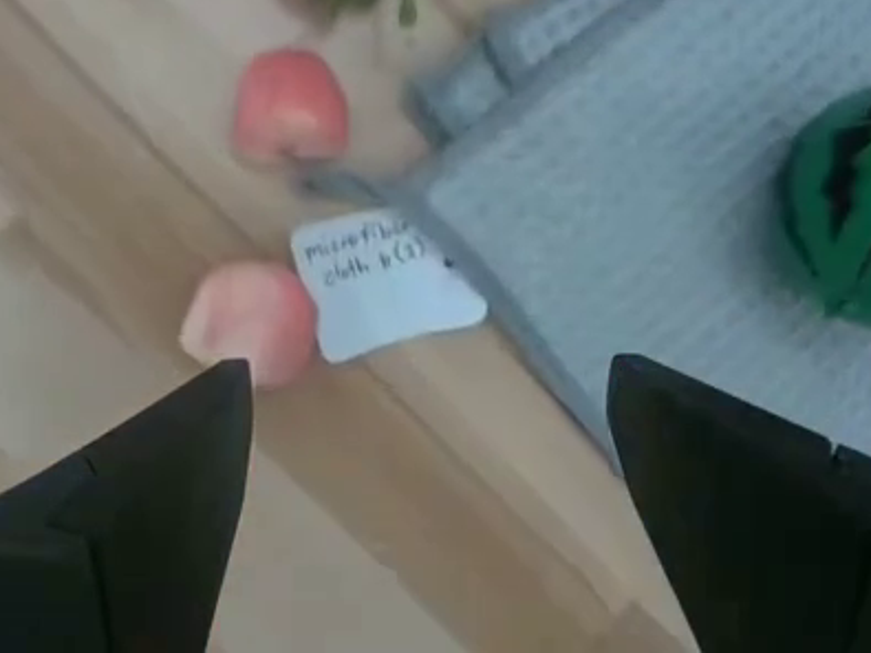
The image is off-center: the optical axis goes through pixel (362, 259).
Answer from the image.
1. quick one: x, y, z of the pale pink berry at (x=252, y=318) from the camera in inches? axes x forward, y right, z up.
(7.2, -1.1, -0.6)
